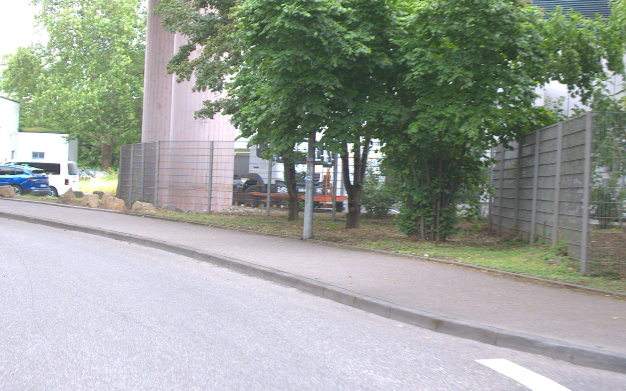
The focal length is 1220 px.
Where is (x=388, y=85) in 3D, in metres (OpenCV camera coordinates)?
(1.38, -1.99, 22.14)

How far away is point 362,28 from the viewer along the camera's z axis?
21.1 metres

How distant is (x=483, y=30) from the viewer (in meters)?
19.7

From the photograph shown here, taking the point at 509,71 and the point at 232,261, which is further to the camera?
the point at 509,71

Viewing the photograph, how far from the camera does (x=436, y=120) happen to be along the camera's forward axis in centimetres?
2094

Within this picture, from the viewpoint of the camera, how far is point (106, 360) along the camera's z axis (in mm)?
9808

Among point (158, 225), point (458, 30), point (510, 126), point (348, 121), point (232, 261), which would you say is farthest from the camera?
point (158, 225)

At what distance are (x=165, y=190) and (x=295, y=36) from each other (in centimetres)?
1820

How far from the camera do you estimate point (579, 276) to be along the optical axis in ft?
54.4

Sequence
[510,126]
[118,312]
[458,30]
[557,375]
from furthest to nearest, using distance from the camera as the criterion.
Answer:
[510,126], [458,30], [118,312], [557,375]

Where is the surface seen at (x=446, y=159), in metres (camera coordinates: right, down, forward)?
(2.59, -0.71, 23.72)

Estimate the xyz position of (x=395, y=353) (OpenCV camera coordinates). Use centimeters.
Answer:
(69, 131, 1015)

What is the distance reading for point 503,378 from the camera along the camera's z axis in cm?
899

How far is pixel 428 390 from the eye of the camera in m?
8.55

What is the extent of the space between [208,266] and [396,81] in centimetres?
591

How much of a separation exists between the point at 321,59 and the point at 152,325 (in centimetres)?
949

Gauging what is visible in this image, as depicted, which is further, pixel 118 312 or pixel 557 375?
pixel 118 312

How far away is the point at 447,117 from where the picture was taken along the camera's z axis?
2078 cm

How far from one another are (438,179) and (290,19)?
16.9 ft

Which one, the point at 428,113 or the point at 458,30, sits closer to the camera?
the point at 458,30

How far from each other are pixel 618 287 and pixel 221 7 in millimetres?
16991

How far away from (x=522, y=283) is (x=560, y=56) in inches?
313

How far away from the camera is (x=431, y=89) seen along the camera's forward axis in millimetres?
21895
